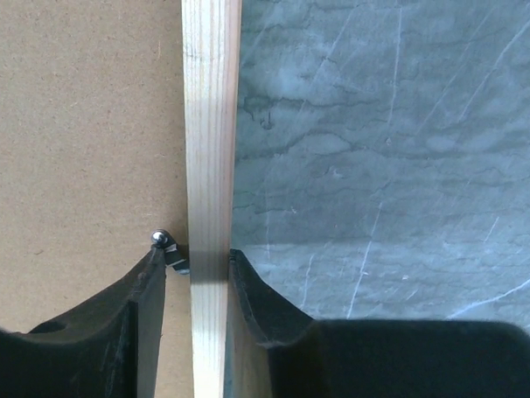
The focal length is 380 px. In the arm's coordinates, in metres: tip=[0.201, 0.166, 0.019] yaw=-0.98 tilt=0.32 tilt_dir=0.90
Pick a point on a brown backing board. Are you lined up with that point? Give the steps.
Brown backing board: at (9, 159)
Going straight down, the gripper lands at: (196, 255)
Error right in the image: about -0.071 m
Error up in the image: about 0.036 m
Image right, in the arm's axes = (cos(yaw), sin(yaw)) = (cos(-0.98), sin(-0.98)) = (0.557, -0.830)
Image up, in the arm's axes = (-sin(yaw), cos(yaw)) = (0.830, 0.557)
Move = error right * image right + error up * image up = -0.071 * (0.557, -0.830) + 0.036 * (0.830, 0.557) = (-0.010, 0.079) m
Goal = tip + move = (0.201, 0.166) + (-0.010, 0.079) = (0.191, 0.245) m
Distance to move = sqrt((-0.010)^2 + 0.079^2) = 0.080 m
Lined up (within 0.02 m)? 0.080 >= 0.02, so no
